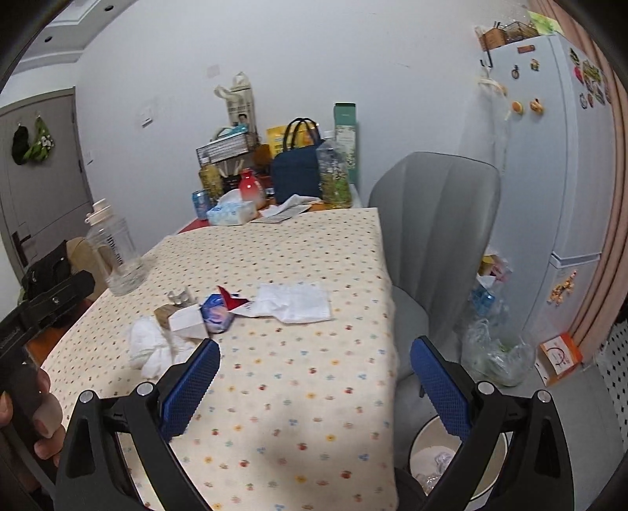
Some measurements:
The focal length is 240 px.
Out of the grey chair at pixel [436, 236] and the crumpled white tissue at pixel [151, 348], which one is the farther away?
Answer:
The grey chair
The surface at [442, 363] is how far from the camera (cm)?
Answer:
About 8.1 cm
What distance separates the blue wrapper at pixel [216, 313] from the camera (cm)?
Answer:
About 31.0 cm
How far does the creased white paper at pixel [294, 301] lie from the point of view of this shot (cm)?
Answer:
About 33.0 cm
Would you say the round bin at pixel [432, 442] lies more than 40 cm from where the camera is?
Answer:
Yes
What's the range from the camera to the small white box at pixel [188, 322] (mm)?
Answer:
About 279 mm
